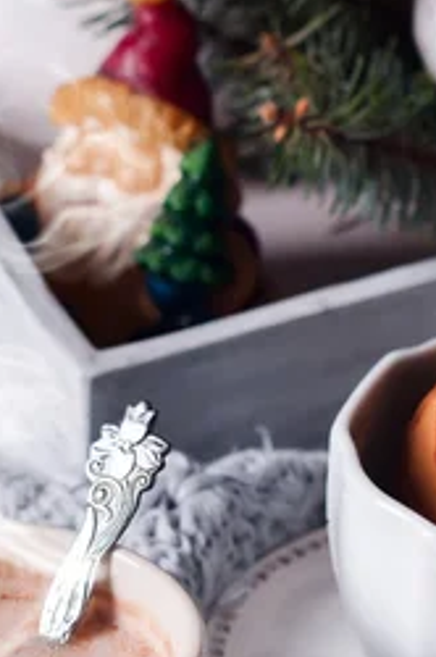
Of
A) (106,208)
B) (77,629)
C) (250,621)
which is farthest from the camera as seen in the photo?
(106,208)

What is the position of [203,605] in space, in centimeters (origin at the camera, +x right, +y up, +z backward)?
(-1, -10, -71)

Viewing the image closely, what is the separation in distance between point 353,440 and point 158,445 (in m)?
0.08

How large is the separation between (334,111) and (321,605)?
226 mm

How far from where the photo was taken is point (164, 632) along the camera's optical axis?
561mm

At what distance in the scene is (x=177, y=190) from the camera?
2.62 feet

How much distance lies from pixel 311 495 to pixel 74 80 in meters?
0.26

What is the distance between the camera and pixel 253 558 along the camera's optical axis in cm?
74

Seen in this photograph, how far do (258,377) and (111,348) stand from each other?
2.4 inches

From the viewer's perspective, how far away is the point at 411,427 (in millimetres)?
630

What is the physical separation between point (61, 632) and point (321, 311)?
26cm

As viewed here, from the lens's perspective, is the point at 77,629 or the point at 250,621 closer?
the point at 77,629

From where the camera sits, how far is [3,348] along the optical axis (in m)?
0.79

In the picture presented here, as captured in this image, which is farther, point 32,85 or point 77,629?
point 32,85

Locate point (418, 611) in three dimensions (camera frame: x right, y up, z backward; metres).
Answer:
(0.06, -0.08, -0.59)

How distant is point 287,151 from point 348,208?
0.05 meters

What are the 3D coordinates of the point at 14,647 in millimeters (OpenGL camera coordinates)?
(-59, -93, -569)

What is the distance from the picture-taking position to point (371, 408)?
645 millimetres

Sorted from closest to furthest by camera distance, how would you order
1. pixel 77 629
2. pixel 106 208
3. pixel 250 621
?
1. pixel 77 629
2. pixel 250 621
3. pixel 106 208

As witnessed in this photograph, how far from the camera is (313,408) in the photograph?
2.67ft

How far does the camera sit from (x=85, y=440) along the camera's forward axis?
0.74 metres

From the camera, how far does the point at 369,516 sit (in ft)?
1.95

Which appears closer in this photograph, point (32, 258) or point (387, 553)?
point (387, 553)
